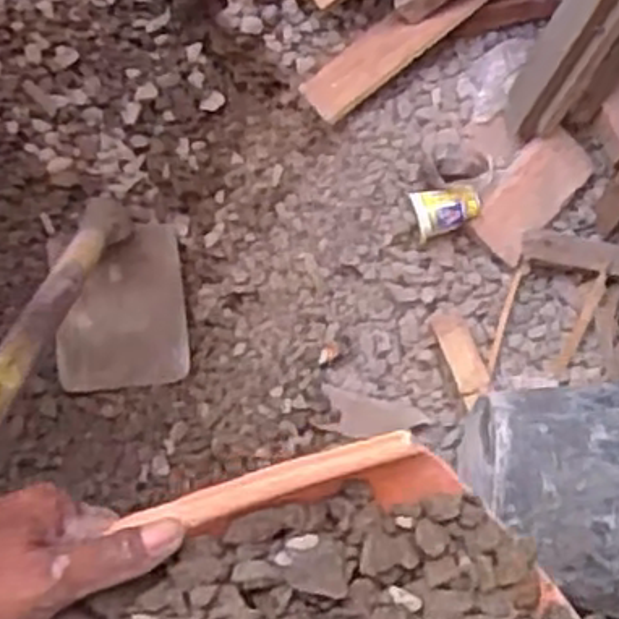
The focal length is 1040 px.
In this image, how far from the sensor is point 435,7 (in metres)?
1.300

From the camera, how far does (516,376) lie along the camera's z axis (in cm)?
133.9

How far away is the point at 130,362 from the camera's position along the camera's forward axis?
146.1cm

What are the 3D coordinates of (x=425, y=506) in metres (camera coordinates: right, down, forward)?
(0.061, 0.100, 0.551)

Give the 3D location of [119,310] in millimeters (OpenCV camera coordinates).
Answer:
(-253, -4, 1473)

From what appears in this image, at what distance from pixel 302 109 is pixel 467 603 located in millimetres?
936

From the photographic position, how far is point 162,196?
57.45 inches

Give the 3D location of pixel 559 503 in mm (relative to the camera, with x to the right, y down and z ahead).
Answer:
(255, 195, 1070)

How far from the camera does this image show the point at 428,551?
1.797 feet

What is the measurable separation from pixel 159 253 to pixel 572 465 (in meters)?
0.669

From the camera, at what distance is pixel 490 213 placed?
1.321m

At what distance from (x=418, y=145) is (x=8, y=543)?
90.7cm

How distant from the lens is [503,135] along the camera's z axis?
1.319 m

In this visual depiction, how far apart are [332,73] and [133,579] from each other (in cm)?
90.8

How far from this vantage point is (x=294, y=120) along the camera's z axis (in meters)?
1.398

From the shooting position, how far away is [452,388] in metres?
1.325

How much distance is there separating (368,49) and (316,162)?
16.6cm
